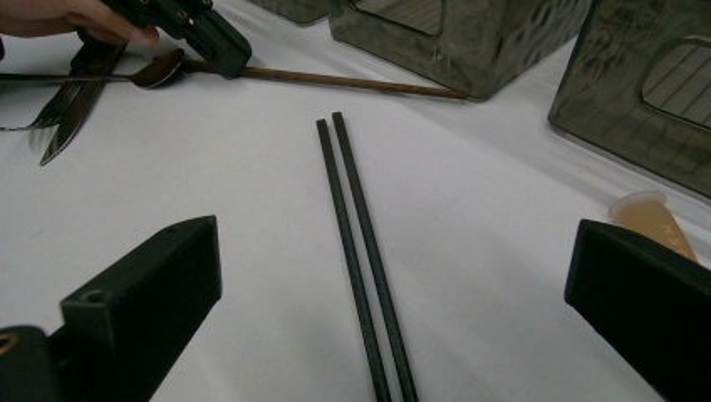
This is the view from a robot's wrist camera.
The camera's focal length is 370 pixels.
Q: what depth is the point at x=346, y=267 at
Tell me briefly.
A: Looks like 16.1 cm.
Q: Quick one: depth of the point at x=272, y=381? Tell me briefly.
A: Depth: 13.4 cm.
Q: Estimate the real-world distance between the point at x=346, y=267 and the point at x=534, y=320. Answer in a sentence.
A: The distance is about 7.7 cm.
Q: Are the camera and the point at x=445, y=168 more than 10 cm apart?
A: yes
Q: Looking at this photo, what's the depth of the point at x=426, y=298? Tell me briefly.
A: Around 14.8 cm.
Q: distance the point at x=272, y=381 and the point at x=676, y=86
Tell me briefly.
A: Around 20.3 cm, point to point.
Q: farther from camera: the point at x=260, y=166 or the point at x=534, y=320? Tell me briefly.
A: The point at x=260, y=166, by depth.
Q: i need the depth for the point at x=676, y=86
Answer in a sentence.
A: It's roughly 15.3 cm from the lens.
